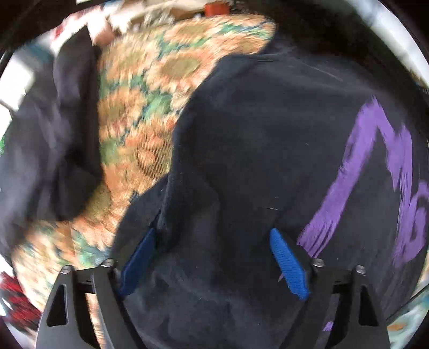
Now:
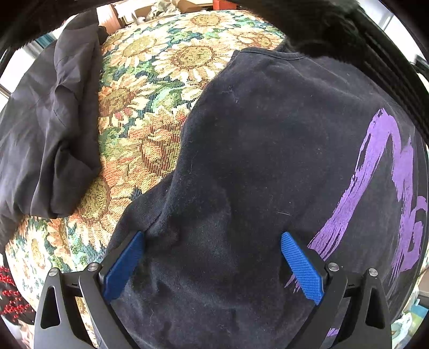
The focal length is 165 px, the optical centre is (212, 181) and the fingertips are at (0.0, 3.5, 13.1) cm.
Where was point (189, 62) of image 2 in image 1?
[177, 72]
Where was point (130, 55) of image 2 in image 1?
[123, 69]
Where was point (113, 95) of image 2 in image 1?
[110, 106]
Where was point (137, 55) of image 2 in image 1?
[130, 69]
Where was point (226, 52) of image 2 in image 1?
[211, 61]
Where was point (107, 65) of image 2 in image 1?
[103, 79]
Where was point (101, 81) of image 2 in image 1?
[98, 94]
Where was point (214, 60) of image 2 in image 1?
[200, 68]
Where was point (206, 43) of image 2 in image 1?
[192, 53]
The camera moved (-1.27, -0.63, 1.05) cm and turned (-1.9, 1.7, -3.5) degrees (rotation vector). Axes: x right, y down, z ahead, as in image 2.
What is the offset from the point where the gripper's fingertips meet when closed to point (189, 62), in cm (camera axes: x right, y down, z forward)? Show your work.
Match in image 1: (177, 72)
Lens distortion: too large to triangulate
Estimated depth ≈ 14.3 cm
Right of the camera ≈ -2.5 cm
Down from the camera ≈ -12.9 cm
From the fingertips = (right, down, depth) − fingertips = (-2.5, -12.9, 14.3) − (0.0, 3.5, 13.1) = (-2.5, -16.4, 1.2) cm
If I closed now, would that point be between the fingertips? no
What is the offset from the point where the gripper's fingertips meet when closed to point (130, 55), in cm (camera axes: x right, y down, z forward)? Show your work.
Match in image 1: (123, 69)
Lens distortion: too large to triangulate
Estimated depth ≈ 14.9 cm
Right of the camera ≈ -10.9 cm
Down from the camera ≈ -16.7 cm
From the fingertips = (right, down, depth) − fingertips = (-10.9, -16.7, 14.9) − (0.0, 3.5, 13.1) = (-10.9, -20.2, 1.8) cm
If I closed now, would that point be between the fingertips? no
